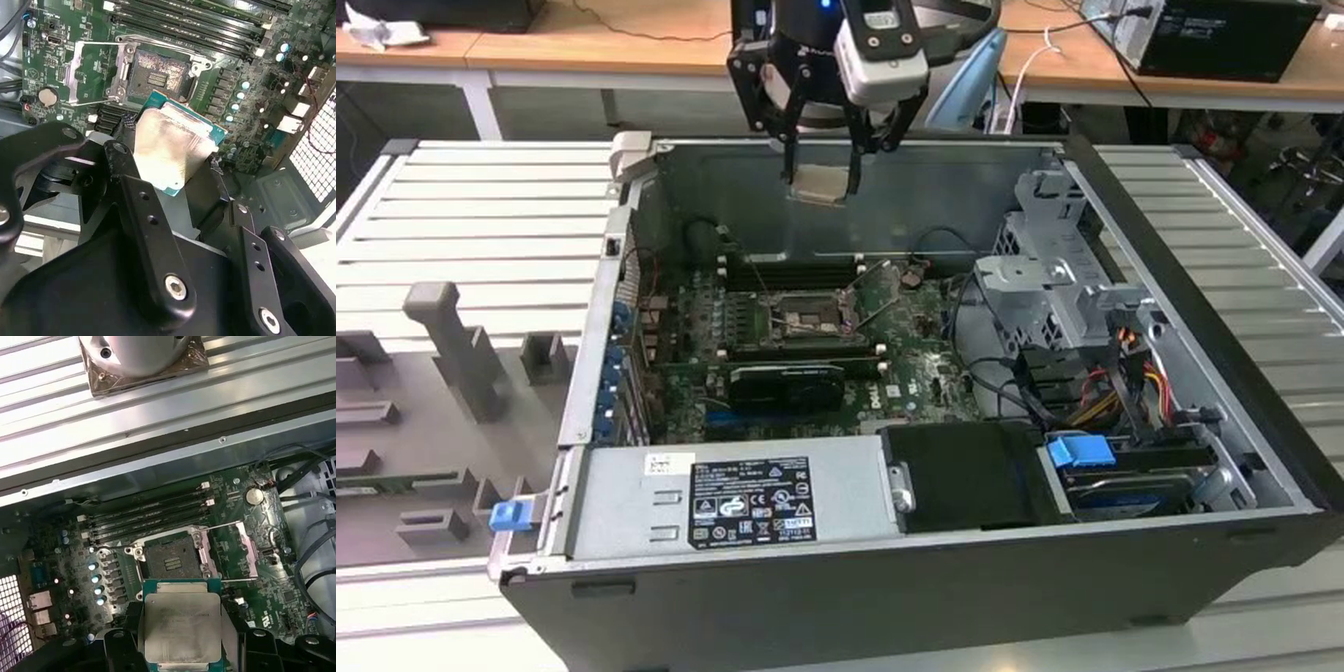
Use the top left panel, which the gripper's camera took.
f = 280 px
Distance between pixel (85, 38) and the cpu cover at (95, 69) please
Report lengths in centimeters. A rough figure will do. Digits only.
3
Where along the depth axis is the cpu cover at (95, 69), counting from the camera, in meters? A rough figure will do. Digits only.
0.29
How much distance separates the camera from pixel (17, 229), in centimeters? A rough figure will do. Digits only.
6
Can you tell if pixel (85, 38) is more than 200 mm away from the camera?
yes
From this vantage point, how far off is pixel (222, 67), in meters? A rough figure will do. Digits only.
0.29
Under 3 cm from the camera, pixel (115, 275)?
no
